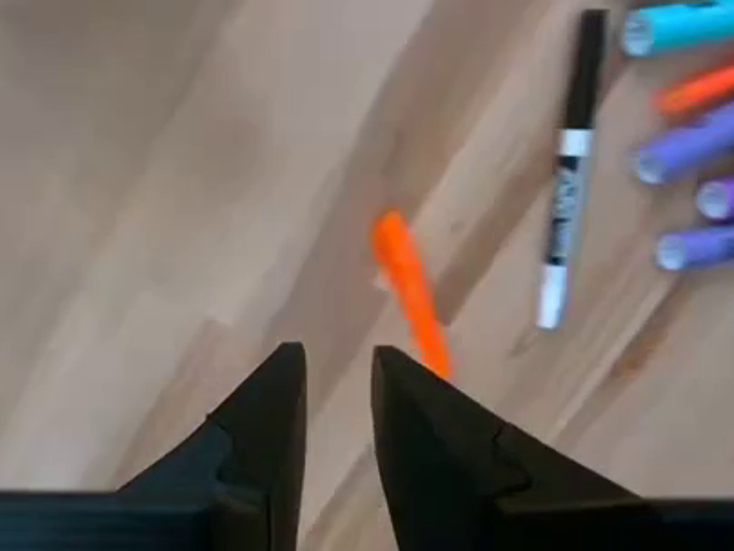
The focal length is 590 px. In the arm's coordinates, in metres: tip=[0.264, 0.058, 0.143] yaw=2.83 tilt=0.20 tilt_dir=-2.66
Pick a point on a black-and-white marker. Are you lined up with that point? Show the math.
Black-and-white marker: pixel (565, 171)
Spot straight below the gripper: (271, 249)
Offset right in the image ≈ 0.126 m
Offset up in the image ≈ 0.032 m
Image right, in the arm's axes = (cos(yaw), sin(yaw)) = (cos(2.83), sin(2.83)) = (-0.952, 0.307)
Image up, in the arm's axes = (-sin(yaw), cos(yaw)) = (-0.307, -0.952)
Move = offset right × image right + offset up × image up = 0.126 × (-0.952, 0.307) + 0.032 × (-0.307, -0.952) = (-0.130, 0.008) m
Goal = tip + move = (0.264, 0.058) + (-0.130, 0.008) = (0.134, 0.066) m
Distance to move = √((-0.130)² + 0.008²) = 0.130 m
Lined up (within 0.02 m)? 0.130 ≥ 0.02, so no
